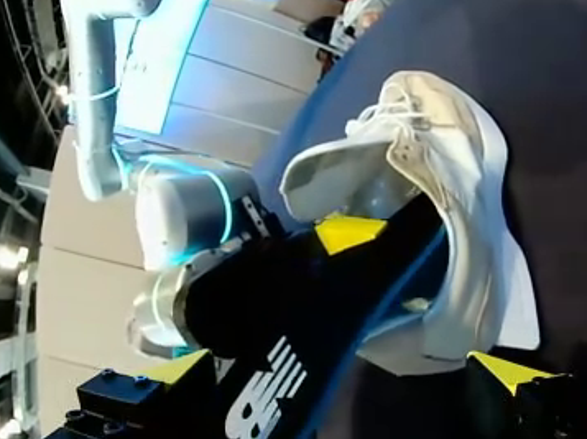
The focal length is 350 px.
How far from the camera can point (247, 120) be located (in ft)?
8.34

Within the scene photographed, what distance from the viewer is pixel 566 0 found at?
0.18 meters

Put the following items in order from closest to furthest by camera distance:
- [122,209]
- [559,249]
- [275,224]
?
[559,249], [275,224], [122,209]

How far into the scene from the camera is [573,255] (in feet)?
0.55

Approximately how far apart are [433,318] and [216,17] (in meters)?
2.98

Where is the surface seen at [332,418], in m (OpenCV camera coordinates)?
(0.043, 0.250, 0.384)

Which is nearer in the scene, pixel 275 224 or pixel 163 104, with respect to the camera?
pixel 275 224

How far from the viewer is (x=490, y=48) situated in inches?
10.60

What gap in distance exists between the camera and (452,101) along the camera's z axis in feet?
0.74

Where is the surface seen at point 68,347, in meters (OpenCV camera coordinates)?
(-1.607, 0.861, 1.938)

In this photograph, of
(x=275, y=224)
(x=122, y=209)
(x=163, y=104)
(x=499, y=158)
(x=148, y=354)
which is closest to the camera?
(x=499, y=158)

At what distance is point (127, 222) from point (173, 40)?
46.22 inches

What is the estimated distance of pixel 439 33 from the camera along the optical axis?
0.35 metres

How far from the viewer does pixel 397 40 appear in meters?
0.45

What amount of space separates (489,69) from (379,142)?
16.5 cm

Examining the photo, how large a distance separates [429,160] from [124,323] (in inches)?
94.33

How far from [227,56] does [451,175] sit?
2.71m

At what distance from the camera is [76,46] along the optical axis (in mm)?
468

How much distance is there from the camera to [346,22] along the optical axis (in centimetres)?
226.4

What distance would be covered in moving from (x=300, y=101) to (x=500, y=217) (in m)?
2.71

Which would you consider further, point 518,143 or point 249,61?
point 249,61

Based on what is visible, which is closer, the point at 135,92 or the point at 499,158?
the point at 499,158

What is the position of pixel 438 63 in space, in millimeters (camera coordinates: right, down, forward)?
(160, -182, 345)
